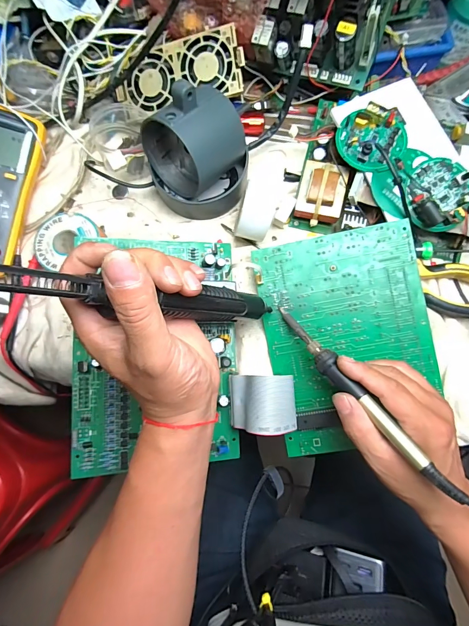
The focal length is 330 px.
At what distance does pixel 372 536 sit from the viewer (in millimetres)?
444

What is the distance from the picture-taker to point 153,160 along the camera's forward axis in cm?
35.2

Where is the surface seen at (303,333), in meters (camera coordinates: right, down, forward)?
(0.067, 0.020, 0.326)

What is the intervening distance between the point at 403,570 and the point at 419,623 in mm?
125

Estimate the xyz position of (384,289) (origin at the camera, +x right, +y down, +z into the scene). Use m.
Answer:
(0.151, -0.024, 0.336)

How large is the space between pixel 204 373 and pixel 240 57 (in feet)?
1.108

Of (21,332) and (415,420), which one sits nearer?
(415,420)

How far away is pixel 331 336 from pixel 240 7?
0.342 m

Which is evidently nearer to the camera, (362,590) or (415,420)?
(415,420)

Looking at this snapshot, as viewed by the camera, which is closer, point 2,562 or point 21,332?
point 21,332

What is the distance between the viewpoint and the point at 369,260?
1.110 ft

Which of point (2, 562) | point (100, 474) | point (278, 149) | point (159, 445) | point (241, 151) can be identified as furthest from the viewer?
point (2, 562)

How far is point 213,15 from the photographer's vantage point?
0.360 metres

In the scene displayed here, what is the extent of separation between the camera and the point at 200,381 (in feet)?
0.717

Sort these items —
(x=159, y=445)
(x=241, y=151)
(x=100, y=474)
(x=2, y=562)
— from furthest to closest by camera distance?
(x=2, y=562)
(x=241, y=151)
(x=100, y=474)
(x=159, y=445)

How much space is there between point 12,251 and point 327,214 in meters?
0.337

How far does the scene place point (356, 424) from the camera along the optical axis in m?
0.275

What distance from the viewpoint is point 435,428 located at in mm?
254

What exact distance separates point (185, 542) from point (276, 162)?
1.274 ft

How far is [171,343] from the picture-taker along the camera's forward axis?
0.637 feet

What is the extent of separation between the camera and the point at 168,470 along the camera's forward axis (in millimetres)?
227

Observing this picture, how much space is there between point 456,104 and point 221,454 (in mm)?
475

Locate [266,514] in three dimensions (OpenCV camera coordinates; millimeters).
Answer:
(46, 286, 474)
